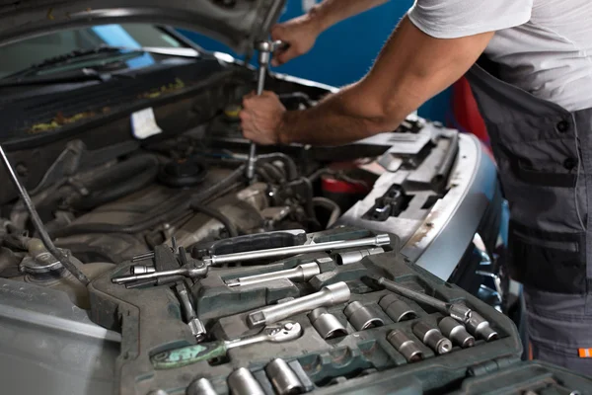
Depth to the ratchet handle seen at [188, 355], please.
(A) 38.6 inches
(B) 56.5 inches
A

